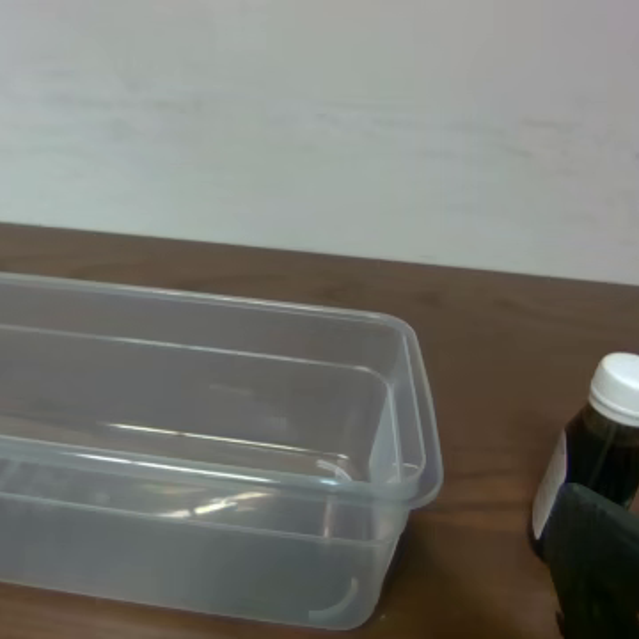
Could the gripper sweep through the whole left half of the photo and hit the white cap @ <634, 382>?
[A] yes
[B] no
[B]
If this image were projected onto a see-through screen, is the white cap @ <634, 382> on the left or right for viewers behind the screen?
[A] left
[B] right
[A]
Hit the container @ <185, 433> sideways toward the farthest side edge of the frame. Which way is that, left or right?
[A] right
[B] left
[A]
